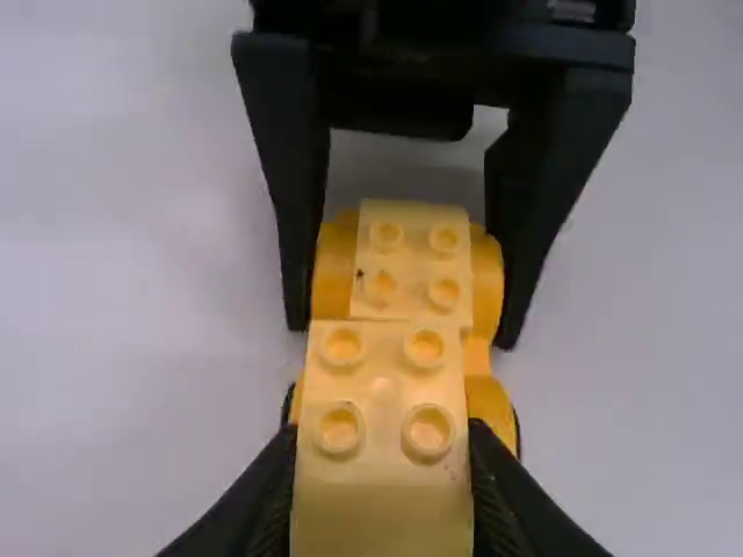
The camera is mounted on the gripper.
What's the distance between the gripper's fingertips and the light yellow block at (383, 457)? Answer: 1.1cm
